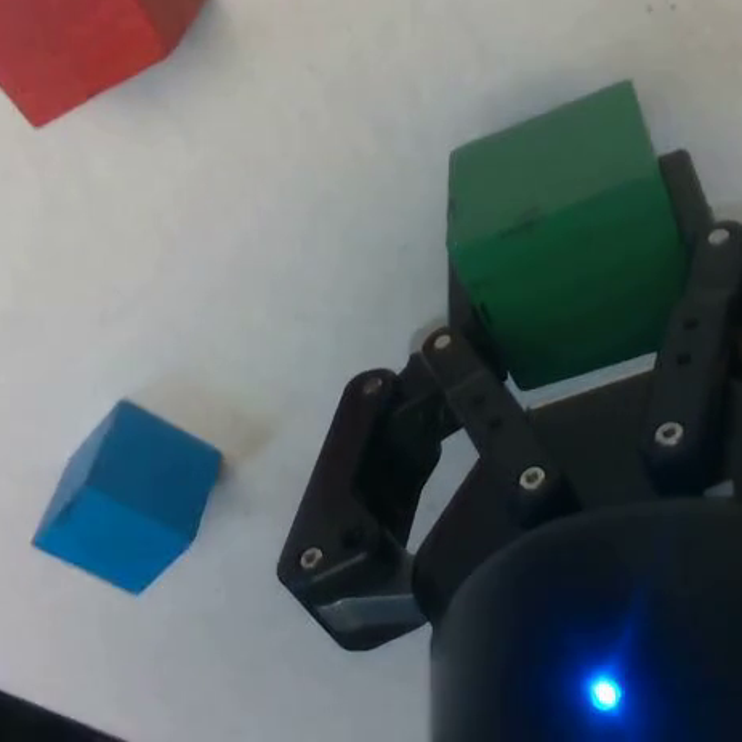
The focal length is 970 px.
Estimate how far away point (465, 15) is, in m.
0.29
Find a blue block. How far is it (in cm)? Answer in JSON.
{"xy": [124, 497], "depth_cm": 37.6}
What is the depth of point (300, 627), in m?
0.50
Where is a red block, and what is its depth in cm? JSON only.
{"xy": [53, 24], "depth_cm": 25.2}
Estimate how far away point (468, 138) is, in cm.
31.9
